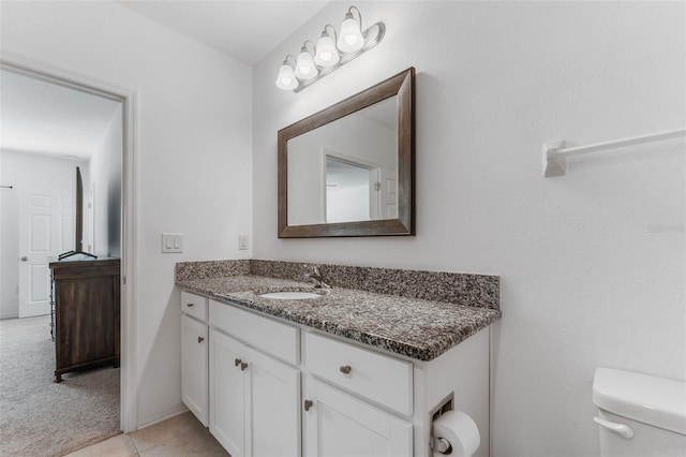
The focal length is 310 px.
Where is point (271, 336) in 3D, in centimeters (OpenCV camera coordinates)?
(-26, 40, 116)

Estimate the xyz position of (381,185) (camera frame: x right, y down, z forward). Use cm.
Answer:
(18, -20, 145)

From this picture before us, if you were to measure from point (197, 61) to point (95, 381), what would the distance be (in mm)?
2422

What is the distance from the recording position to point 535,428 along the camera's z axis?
1.03 m

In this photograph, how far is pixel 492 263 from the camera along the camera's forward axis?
1124 millimetres

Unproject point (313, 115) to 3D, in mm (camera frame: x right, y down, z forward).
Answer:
(-167, -642, 1785)

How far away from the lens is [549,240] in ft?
3.28

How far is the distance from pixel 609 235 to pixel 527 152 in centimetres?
34

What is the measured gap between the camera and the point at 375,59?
1492 millimetres

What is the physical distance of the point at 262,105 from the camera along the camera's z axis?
2.20 metres

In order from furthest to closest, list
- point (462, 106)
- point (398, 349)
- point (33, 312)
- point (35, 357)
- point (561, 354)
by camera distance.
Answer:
point (33, 312)
point (35, 357)
point (462, 106)
point (561, 354)
point (398, 349)

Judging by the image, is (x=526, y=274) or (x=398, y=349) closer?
(x=398, y=349)

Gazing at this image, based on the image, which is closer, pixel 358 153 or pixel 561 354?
pixel 561 354

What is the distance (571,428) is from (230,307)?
1297mm

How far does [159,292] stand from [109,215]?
2.41m

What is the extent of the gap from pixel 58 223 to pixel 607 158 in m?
6.11

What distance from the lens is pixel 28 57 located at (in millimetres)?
1438

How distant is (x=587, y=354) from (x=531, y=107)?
2.58ft

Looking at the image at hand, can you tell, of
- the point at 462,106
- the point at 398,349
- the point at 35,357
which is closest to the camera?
the point at 398,349

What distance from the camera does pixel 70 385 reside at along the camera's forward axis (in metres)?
2.27

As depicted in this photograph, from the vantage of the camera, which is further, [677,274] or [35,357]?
[35,357]

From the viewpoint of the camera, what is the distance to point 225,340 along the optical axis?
1.43 metres

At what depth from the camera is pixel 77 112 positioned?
3.06 meters
